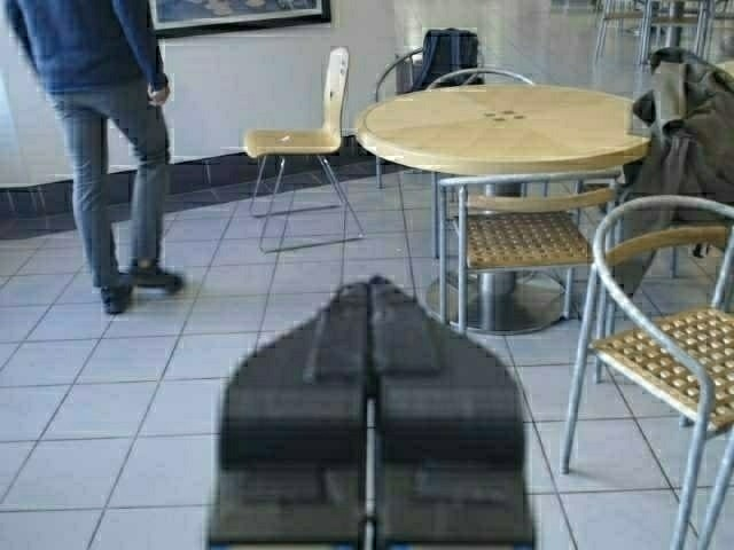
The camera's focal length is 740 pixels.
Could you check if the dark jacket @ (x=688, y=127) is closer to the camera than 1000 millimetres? No
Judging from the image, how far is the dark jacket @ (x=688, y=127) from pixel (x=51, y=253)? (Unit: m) 2.448
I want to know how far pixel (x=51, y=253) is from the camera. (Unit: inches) 118.6
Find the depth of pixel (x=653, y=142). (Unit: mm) 1958
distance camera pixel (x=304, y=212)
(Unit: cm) 328.5
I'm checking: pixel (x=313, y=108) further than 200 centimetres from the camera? Yes
